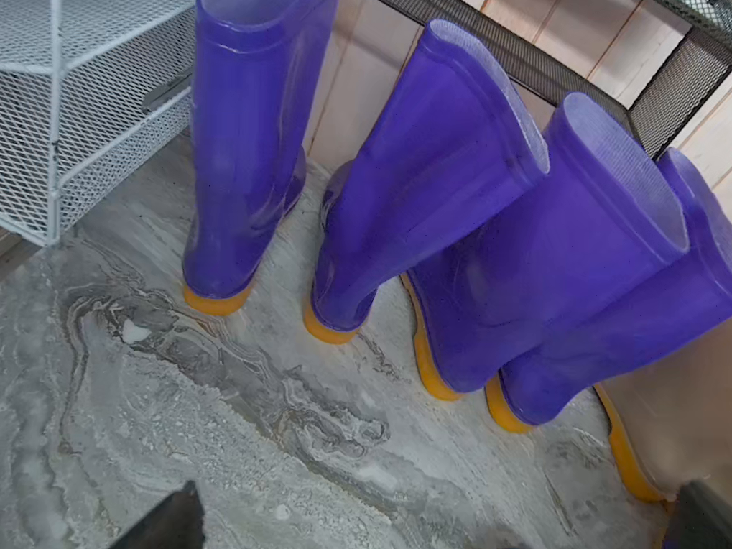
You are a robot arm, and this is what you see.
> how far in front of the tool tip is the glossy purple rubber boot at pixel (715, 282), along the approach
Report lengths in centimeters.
Approx. 20.8 cm.
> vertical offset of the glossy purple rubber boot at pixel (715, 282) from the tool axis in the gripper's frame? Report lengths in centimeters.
Down: 8.5 cm.
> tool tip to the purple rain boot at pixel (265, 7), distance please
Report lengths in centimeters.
Approx. 25.3 cm.
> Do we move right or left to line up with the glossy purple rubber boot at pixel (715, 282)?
Right.
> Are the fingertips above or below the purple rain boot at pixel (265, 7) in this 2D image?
Below.
